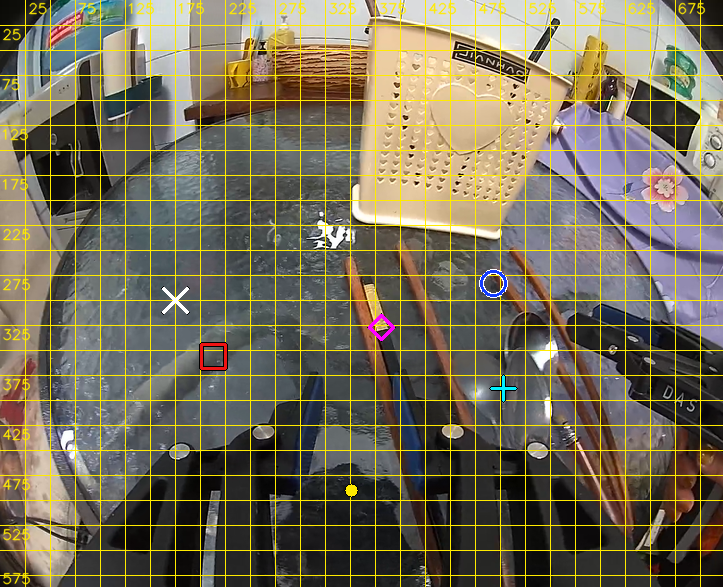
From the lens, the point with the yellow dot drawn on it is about 10.1 cm away.
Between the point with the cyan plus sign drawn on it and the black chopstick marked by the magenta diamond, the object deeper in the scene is the black chopstick marked by the magenta diamond.
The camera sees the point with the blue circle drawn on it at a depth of 19.6 cm.
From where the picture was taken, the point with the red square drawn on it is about 13.5 cm away.
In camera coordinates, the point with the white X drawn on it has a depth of 15.5 cm.
